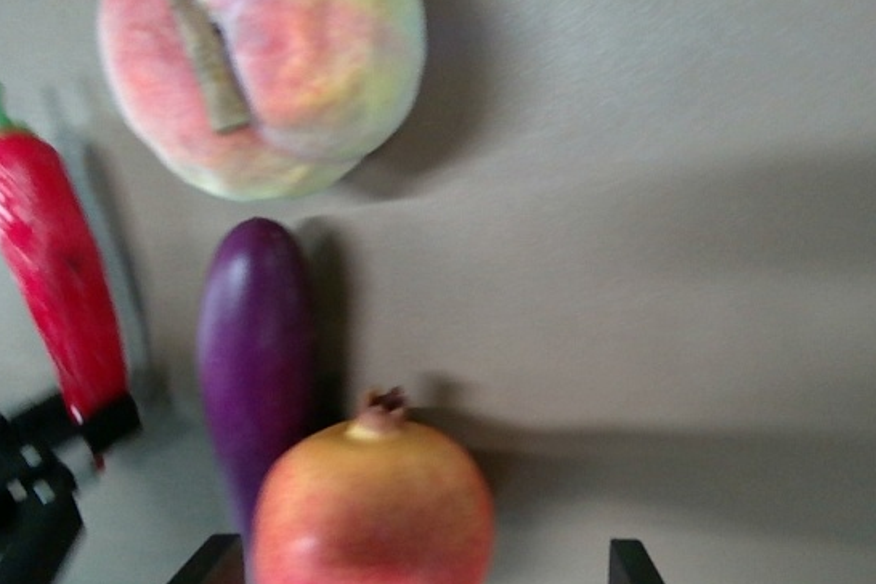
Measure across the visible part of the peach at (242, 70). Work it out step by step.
Physical span ≈ 7.6 cm
Endpoints: (105, 70), (422, 70)
Span in the image = 422 - 105 = 317 px
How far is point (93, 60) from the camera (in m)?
0.230
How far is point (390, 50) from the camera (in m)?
0.141
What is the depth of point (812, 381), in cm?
17.5
